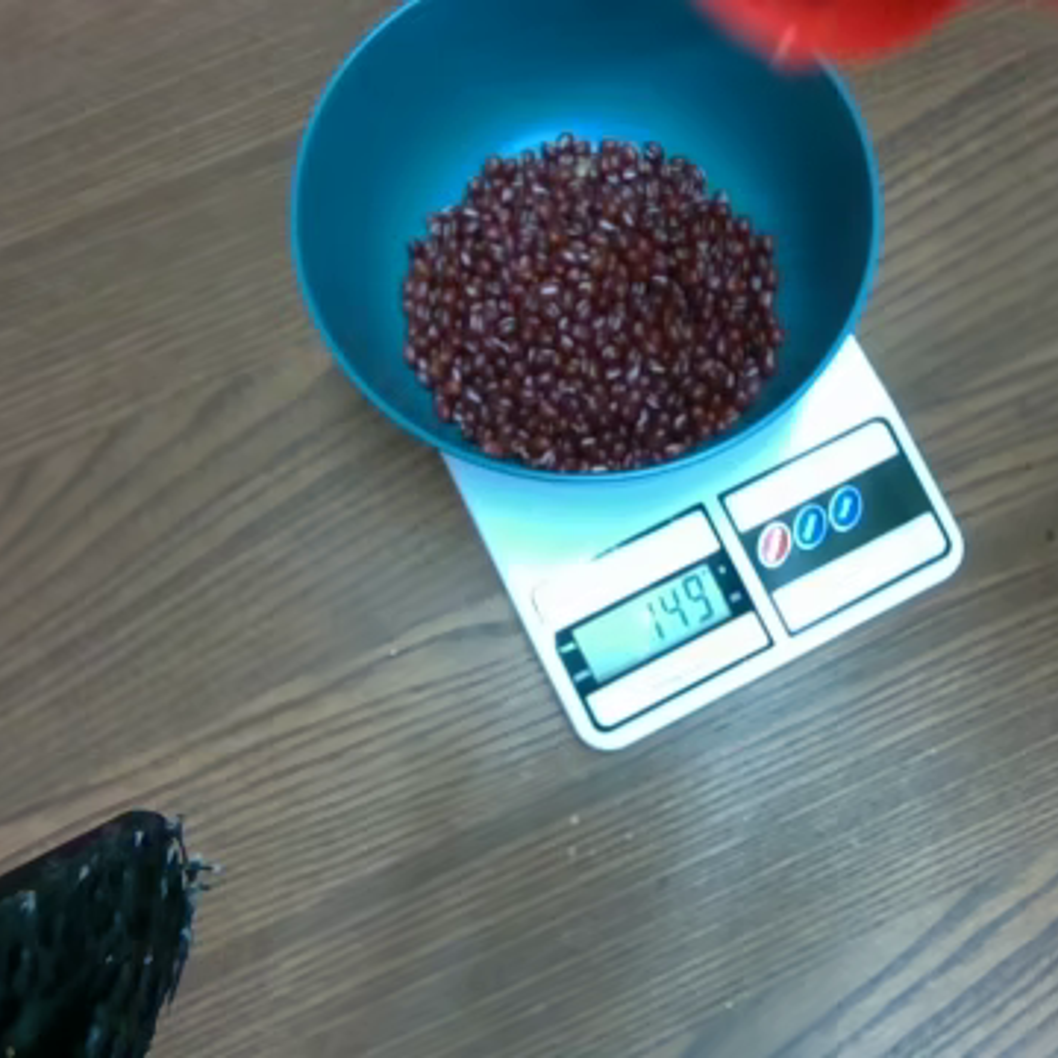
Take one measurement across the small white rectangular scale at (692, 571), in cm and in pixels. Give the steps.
True span: about 15.3 cm
Edge pixels: (517, 612), (901, 420)
Apparent span = sqrt((901 - 517)^2 + (612 - 420)^2) = 429 px
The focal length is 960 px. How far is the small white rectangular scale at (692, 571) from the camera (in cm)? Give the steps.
Depth = focal length * true span / apparent span = 960 * 15.3 / 429 = 34.2 cm
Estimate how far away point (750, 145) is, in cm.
32.6
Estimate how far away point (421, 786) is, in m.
0.33
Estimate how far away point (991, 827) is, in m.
0.34
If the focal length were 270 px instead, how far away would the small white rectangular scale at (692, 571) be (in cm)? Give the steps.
Depth = focal length * true span / apparent span = 270 * 15.3 / 429 = 9.6 cm
